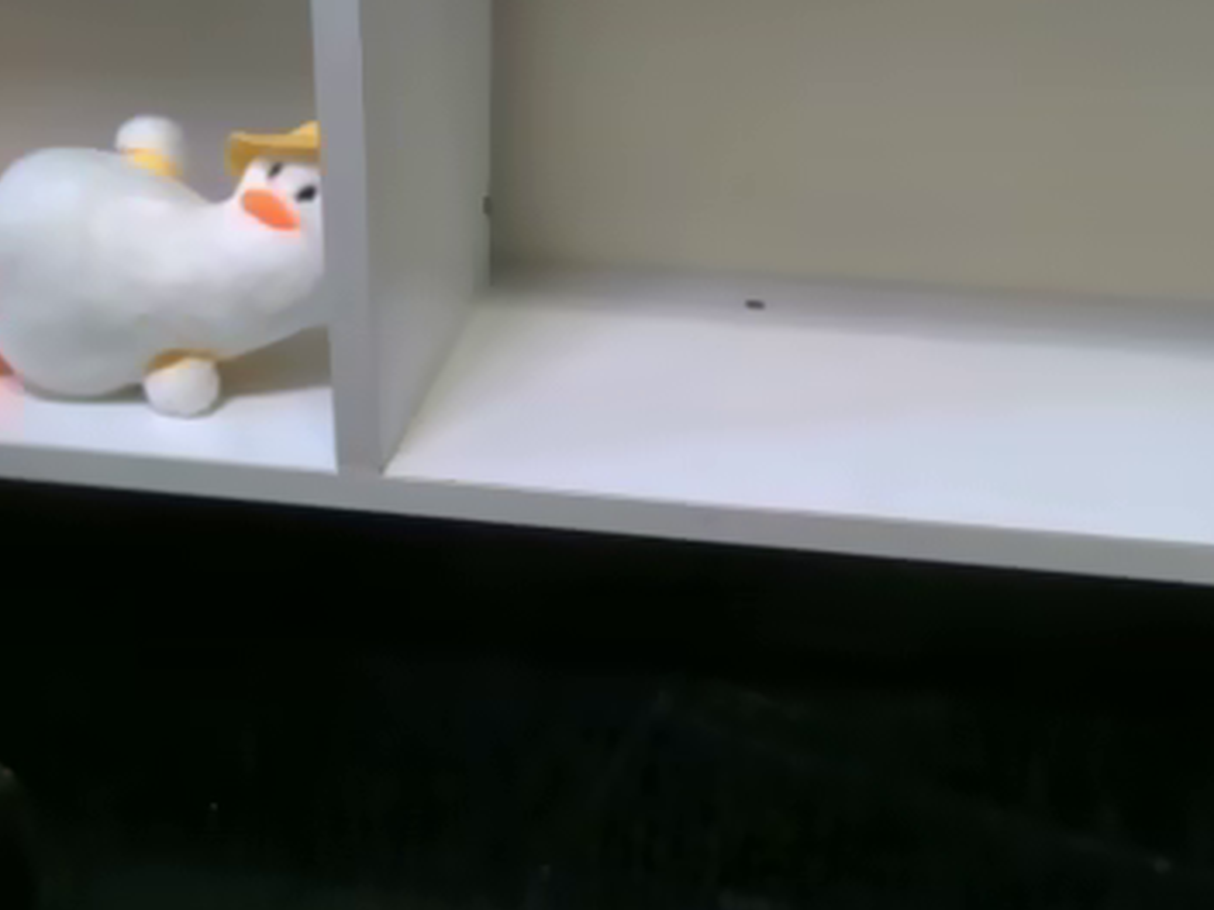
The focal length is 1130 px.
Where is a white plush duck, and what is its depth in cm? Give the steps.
Location: (143, 280)
Endpoints: (65, 393), (75, 148)
Apparent size = sqrt((75 - 65)**2 + (393 - 148)**2) = 245 px
Real size ~ 7.4 cm
Depth = focal length * real size / apparent size = 1130 * 7.4 / 245 = 34.1 cm
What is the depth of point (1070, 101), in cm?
44.9
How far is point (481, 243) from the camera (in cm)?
45.1
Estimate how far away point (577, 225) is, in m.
0.491
